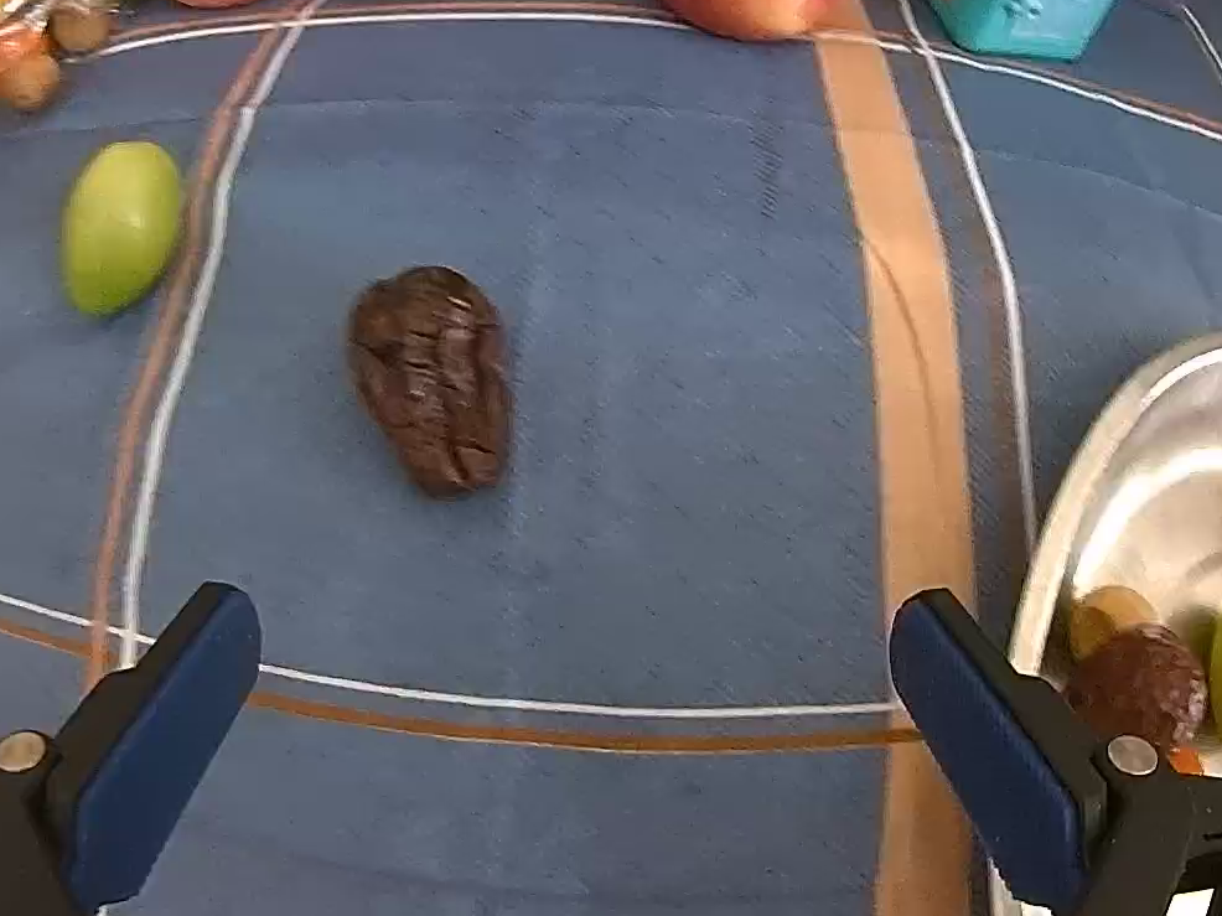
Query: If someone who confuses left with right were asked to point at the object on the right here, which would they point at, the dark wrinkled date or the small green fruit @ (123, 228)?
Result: The small green fruit.
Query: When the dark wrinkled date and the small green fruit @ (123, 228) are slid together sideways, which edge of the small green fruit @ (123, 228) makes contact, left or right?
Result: Right.
